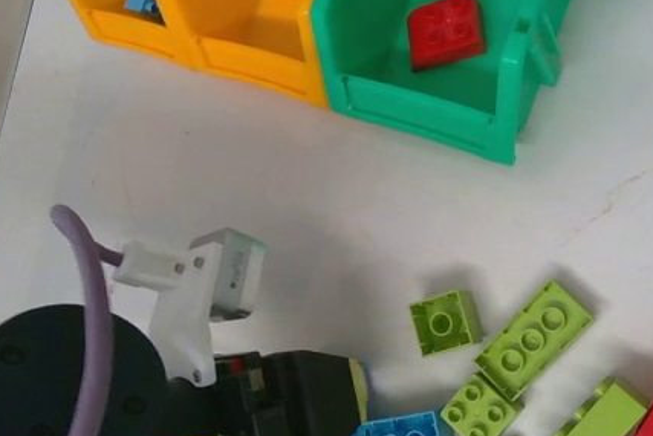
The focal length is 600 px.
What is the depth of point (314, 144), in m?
0.408
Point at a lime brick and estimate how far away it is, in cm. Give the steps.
Location: (477, 410)
Opposite edges: (456, 392), (501, 433)
Apparent size = sqrt((501 - 456)^2 + (433 - 392)^2) = 61 px
Physical size ≈ 3.2 cm
Depth = focal length * physical size / apparent size = 600 * 3.2 / 61 = 31.5 cm
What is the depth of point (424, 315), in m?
0.346
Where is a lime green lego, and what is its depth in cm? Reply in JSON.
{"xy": [603, 421], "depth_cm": 28.6}
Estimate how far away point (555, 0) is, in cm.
31.2
